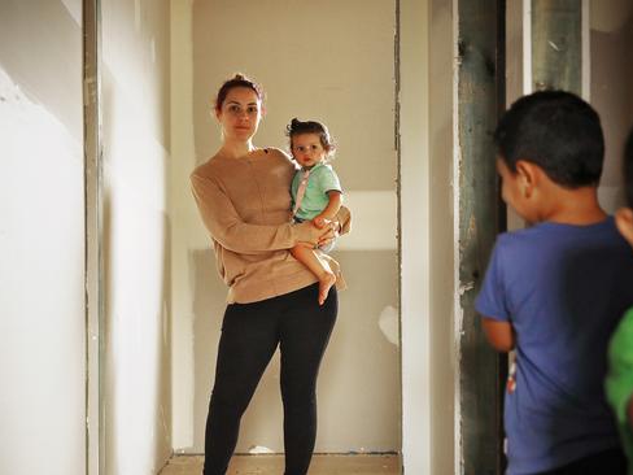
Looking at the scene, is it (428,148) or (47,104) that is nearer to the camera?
(47,104)

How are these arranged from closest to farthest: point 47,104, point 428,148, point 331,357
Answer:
point 47,104, point 428,148, point 331,357

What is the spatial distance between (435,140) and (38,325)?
4.14 feet

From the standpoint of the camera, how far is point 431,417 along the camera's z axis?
257 centimetres

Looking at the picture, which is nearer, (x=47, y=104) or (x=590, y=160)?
(x=590, y=160)

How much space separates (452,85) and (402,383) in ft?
3.70

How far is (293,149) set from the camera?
2805 mm

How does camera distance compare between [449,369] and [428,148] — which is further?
[428,148]

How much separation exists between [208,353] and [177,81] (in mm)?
1282

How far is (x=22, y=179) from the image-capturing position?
181cm

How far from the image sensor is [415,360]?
8.77 feet

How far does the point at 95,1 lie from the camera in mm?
2293

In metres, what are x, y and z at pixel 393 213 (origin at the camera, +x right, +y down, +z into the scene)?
(0.36, -0.11, 3.69)

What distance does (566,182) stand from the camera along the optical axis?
3.76ft

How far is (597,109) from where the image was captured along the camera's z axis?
1.33 metres

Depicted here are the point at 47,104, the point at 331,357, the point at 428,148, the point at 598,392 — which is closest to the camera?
the point at 598,392

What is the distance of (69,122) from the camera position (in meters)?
2.14

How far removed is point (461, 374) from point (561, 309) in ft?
2.81

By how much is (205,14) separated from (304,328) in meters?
1.89

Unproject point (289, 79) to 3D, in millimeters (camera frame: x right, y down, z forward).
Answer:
(-125, -743, 3714)

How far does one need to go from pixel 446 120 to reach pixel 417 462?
3.95 feet

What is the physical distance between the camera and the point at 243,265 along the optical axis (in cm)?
251

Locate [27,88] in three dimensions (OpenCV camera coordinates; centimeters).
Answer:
(-67, -34, 186)
